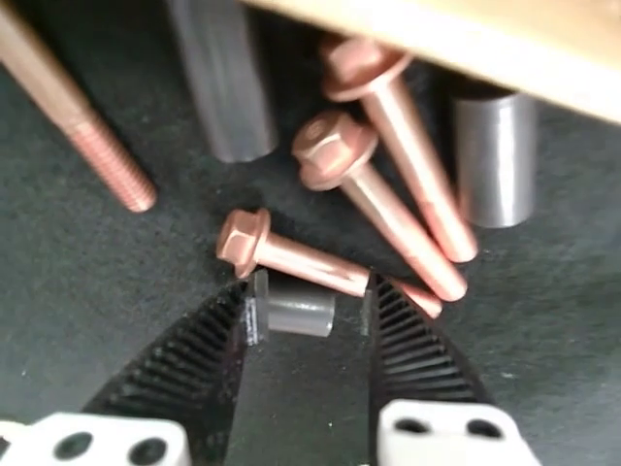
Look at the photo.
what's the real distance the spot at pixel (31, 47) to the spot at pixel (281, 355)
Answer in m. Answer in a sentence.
Measured in 3D, the distance from the spot at pixel (31, 47) to the spot at pixel (281, 355) is 0.13 meters.
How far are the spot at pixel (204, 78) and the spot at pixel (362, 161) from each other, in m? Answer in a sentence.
The actual distance between the spot at pixel (204, 78) and the spot at pixel (362, 161) is close to 0.04 meters.
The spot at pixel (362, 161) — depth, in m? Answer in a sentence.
The spot at pixel (362, 161) lies at roughly 0.10 meters from the camera.
